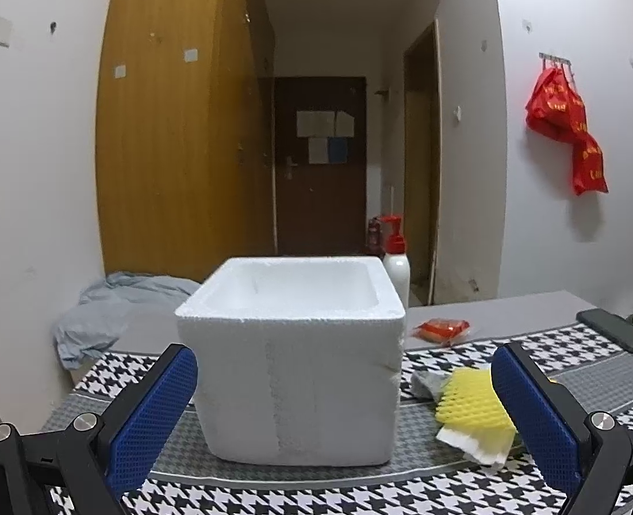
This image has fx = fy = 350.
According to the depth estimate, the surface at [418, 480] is 0.27 m from the camera.
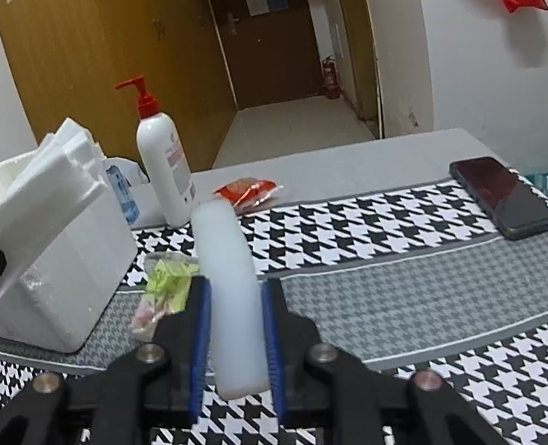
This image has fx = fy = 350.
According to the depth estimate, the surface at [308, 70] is 3.58 m from the camera.
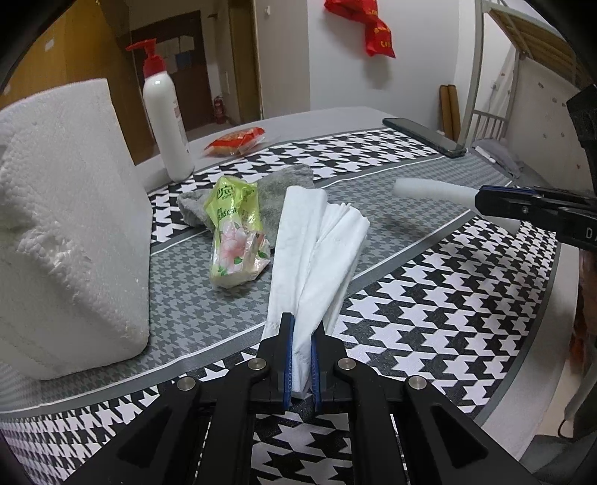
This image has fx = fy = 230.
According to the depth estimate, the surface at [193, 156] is 0.30 m from the camera.
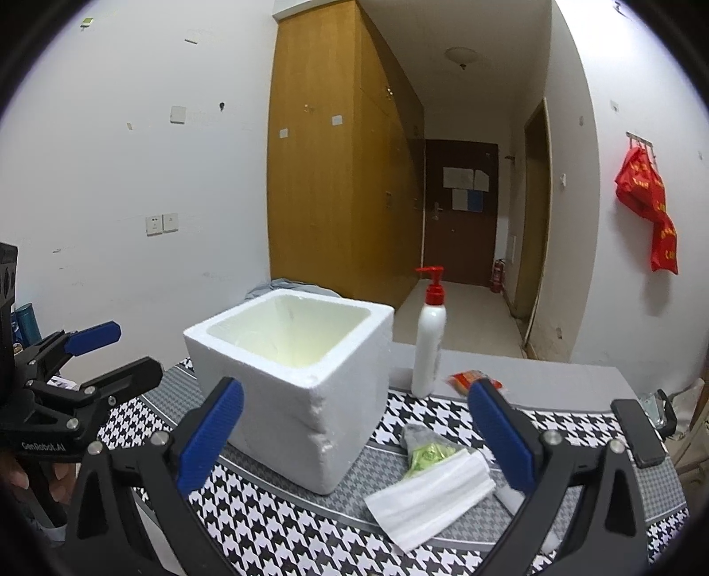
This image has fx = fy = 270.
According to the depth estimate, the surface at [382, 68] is 1.49 m from the camera.
